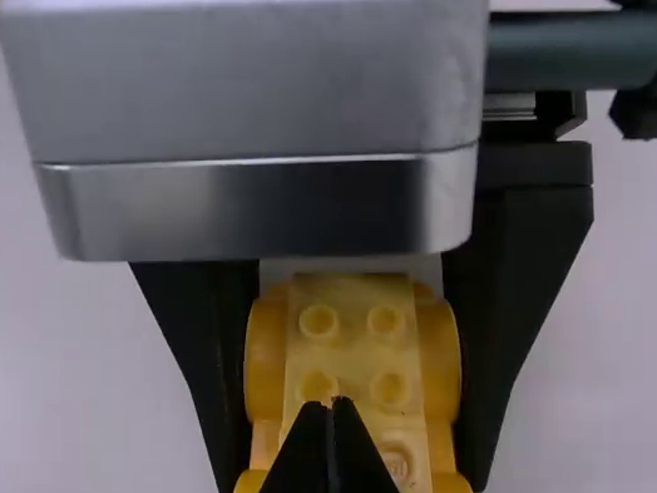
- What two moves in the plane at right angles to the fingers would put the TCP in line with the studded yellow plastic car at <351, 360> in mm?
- Right 5 mm / up 6 mm
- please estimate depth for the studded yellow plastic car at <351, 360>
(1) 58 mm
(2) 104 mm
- 2
